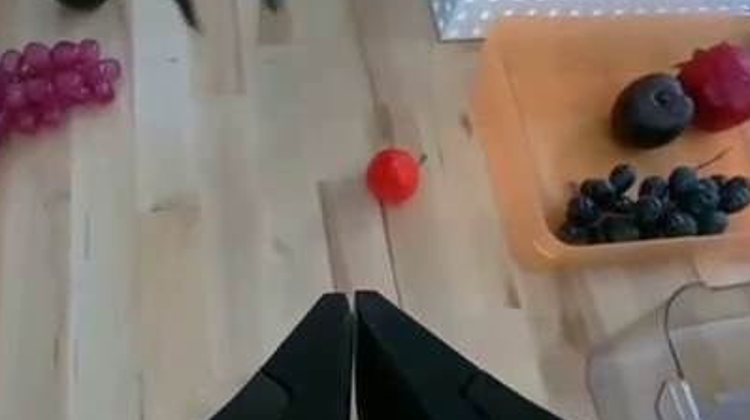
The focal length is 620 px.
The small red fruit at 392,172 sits 430 millimetres from the camera.
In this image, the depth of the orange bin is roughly 501 millimetres.
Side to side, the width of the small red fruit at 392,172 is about 37 millimetres.
